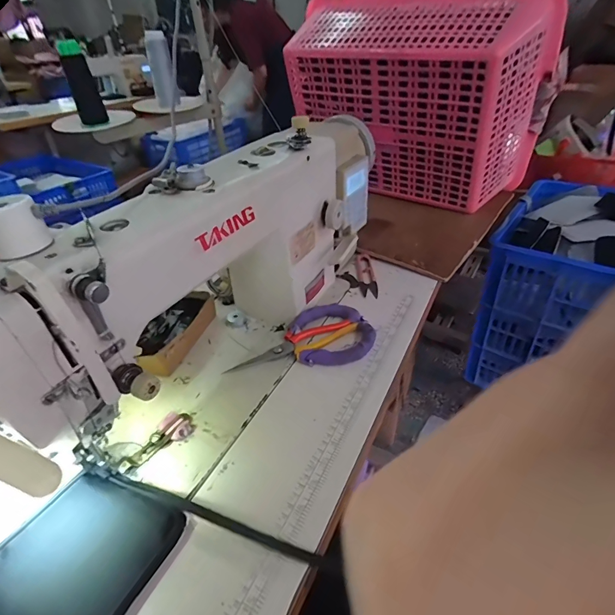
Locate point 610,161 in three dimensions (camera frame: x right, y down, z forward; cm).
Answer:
(126.6, -61.1, 157.2)

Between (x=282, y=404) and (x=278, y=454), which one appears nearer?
(x=278, y=454)

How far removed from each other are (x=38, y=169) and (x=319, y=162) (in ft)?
7.64

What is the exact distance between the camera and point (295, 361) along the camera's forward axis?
0.47 meters

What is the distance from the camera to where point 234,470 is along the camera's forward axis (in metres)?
0.36

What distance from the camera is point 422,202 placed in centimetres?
81.3

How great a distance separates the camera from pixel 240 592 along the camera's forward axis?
0.936ft

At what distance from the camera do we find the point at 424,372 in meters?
1.45

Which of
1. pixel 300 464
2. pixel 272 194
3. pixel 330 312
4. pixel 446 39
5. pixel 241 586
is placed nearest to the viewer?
pixel 241 586

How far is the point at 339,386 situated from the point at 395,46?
1.909 ft

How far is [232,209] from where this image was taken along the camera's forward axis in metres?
0.36

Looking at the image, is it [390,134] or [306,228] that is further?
[390,134]

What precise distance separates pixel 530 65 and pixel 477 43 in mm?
123

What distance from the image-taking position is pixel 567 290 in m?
0.74

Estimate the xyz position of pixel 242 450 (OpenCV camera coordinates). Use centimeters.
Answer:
(-6.5, 14.4, 37.9)

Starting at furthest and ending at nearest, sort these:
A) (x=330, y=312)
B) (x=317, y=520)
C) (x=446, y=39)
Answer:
(x=446, y=39) → (x=330, y=312) → (x=317, y=520)

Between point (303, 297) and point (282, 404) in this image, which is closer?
point (282, 404)

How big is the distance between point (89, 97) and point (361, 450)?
0.65 metres

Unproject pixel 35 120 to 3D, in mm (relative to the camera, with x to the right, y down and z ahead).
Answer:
(-1532, -1053, 2124)

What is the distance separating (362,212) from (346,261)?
0.11 metres

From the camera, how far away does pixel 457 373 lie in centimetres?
142.2

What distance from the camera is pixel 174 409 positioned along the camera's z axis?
1.374 ft

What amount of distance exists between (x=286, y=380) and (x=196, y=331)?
13.4 centimetres
